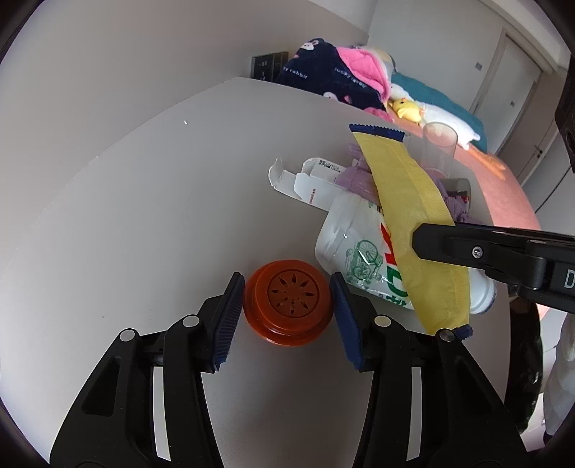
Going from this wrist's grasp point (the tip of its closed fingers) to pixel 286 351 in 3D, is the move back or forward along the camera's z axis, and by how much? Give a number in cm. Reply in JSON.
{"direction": "back", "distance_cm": 2.3}

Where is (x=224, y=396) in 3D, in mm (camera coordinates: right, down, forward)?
(-33, 86, 87)

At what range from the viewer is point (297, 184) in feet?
0.544

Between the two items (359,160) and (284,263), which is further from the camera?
(359,160)

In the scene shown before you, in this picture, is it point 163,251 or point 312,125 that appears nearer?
point 163,251

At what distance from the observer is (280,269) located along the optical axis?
10.1 cm

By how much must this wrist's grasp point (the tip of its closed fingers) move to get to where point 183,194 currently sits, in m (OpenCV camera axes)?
(-0.083, -0.062, 0.030)

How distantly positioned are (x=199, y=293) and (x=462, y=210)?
192mm

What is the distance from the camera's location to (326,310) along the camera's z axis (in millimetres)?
94

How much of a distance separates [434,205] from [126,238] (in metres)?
0.199

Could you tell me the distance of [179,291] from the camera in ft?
0.383

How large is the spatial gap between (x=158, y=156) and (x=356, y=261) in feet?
0.654

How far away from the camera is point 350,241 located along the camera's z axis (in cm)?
11.3

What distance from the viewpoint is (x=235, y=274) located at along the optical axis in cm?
10.7

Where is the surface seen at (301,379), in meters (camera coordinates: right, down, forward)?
(0.007, 0.080, 0.099)

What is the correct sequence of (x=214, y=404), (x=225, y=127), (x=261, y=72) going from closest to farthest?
1. (x=214, y=404)
2. (x=225, y=127)
3. (x=261, y=72)

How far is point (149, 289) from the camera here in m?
0.113

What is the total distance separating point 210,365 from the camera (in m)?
0.061

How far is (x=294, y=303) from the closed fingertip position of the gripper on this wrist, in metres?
0.037

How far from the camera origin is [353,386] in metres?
0.099

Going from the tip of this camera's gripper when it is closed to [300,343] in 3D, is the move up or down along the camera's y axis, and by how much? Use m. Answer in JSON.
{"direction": "down", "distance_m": 0.018}

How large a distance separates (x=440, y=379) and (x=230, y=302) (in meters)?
0.085

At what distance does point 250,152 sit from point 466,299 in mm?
207

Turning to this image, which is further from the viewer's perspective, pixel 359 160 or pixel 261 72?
pixel 261 72

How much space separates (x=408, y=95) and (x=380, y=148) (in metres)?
1.588

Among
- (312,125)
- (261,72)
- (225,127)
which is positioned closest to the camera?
(225,127)

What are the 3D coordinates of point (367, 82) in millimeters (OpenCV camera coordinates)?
(185, -344, 415)
